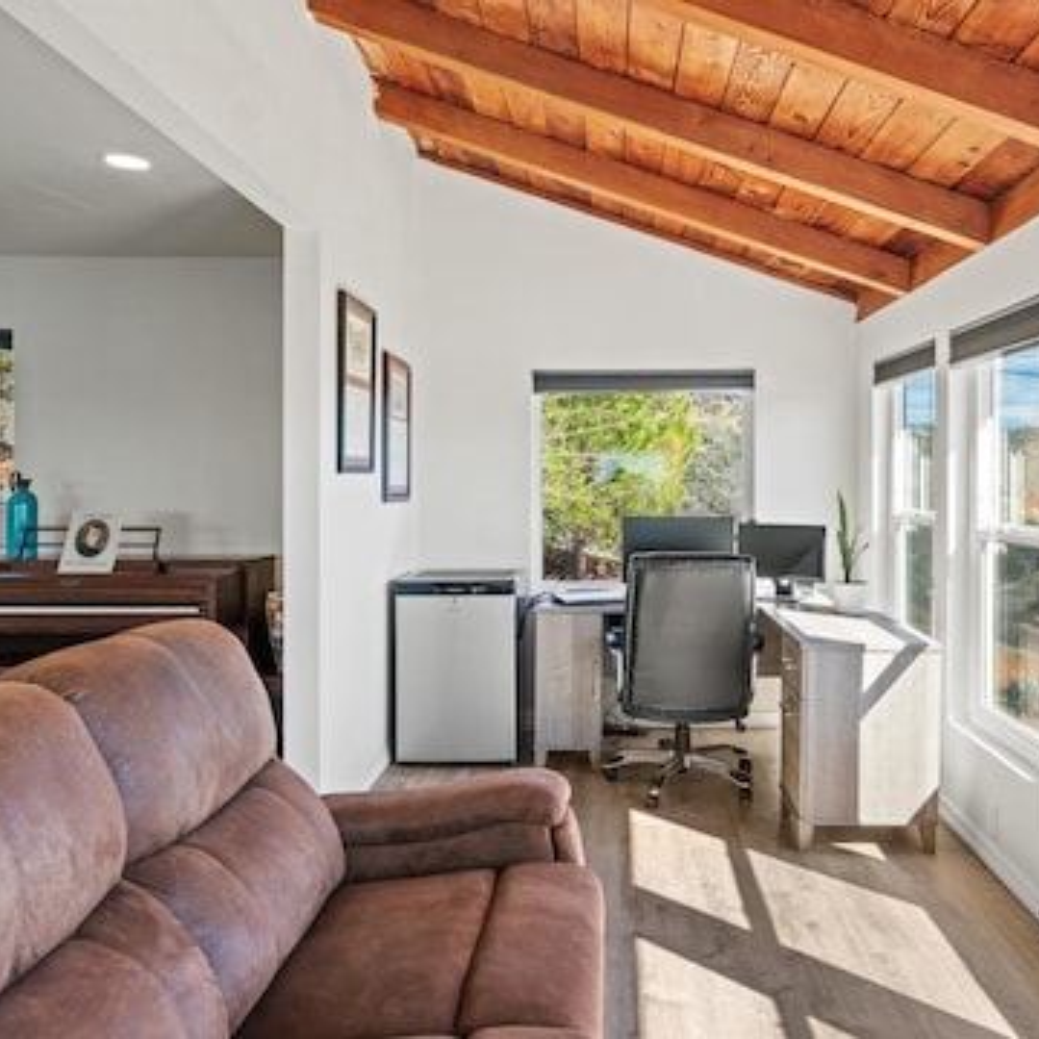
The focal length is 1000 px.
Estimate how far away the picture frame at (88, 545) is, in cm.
426.2
